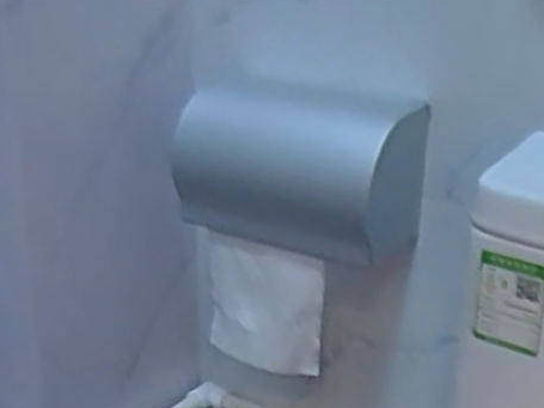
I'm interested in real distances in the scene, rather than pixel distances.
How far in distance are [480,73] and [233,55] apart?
0.247 m

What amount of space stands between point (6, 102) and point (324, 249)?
1.437 ft

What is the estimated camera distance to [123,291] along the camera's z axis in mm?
991

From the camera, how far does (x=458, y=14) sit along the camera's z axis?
0.728 metres

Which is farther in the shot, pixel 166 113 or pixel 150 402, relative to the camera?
pixel 150 402

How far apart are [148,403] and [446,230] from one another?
1.518ft

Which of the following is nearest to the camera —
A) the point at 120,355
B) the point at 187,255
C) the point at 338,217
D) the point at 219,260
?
the point at 338,217

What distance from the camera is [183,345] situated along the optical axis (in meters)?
0.983

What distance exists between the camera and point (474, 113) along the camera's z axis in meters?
0.733

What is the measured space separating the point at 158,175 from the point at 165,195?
2.8cm

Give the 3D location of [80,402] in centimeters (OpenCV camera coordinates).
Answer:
(-24.7, 25.7, 104.1)

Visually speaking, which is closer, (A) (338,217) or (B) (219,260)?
(A) (338,217)

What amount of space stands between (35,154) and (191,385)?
0.336 m

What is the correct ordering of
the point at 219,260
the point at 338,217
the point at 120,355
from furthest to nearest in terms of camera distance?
the point at 120,355, the point at 219,260, the point at 338,217

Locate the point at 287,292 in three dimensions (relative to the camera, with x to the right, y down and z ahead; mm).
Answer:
(14, 81, 741)

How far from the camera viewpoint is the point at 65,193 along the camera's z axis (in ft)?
3.144

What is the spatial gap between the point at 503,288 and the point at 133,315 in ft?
1.890

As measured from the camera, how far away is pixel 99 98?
0.859 meters

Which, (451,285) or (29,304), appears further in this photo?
(29,304)

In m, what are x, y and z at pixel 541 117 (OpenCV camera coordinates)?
(0.230, -0.073, 0.692)

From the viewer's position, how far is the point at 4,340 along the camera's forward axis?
1.056 m

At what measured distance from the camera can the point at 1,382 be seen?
1.062 metres

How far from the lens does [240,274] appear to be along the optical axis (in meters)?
0.767
